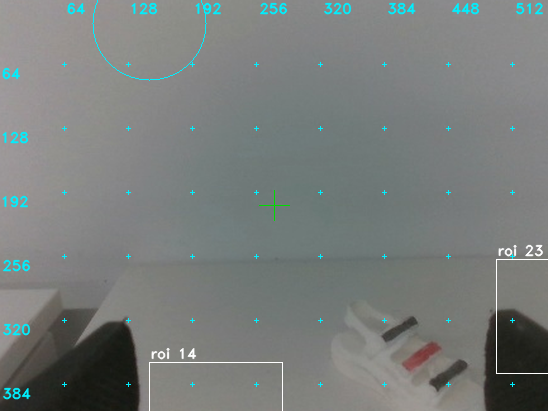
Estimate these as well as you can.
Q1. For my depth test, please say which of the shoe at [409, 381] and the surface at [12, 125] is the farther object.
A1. surface at [12, 125]

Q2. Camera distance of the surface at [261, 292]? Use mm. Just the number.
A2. 603

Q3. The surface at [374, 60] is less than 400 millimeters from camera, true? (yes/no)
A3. No.

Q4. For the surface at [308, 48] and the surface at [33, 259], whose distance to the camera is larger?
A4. surface at [33, 259]

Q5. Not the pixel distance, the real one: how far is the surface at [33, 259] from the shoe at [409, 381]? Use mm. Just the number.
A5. 484

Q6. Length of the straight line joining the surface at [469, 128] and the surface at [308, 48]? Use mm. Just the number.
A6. 194

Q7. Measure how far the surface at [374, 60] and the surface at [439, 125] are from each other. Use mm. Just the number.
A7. 101

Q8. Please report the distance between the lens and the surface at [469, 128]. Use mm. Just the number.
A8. 612

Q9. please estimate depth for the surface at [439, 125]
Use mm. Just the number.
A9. 612

